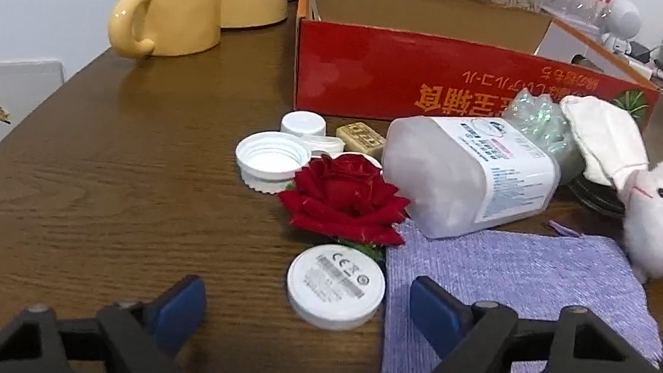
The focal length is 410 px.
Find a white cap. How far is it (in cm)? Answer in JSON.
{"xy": [334, 284], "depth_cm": 16.4}
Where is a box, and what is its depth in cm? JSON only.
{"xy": [377, 53], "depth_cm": 26.1}
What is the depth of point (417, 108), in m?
0.287
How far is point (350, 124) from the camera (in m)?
0.288
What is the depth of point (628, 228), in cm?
17.5
